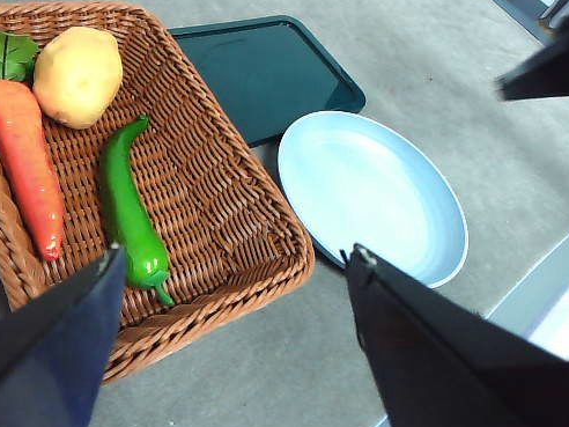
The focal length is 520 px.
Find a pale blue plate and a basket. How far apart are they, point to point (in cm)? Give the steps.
Pale blue plate: at (359, 184), depth ≈ 52.6 cm
Basket: at (237, 243), depth ≈ 39.7 cm
Offset in the image plane ≈ 12.7 cm
Depth offset = 52.6 - 39.7 = 12.9 cm
Total distance = sqrt(offset in the image plane^2 + depth offset^2) = sqrt(12.7^2 + 12.9^2) = 18.1 cm
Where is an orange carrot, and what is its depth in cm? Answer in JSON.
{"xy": [6, 107], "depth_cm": 36.3}
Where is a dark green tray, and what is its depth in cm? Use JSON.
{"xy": [266, 68], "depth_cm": 58.0}
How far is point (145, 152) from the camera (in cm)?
43.3
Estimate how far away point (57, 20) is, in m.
0.43
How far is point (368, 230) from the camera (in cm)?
49.0
